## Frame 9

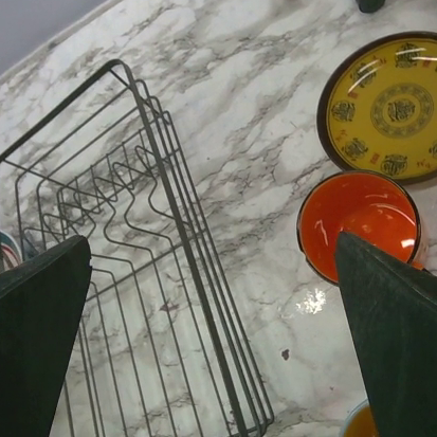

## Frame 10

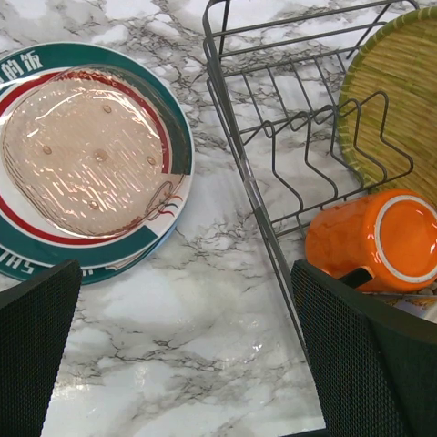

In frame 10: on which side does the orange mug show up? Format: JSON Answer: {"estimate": "right"}
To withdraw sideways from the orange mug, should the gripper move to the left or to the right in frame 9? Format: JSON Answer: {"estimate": "left"}
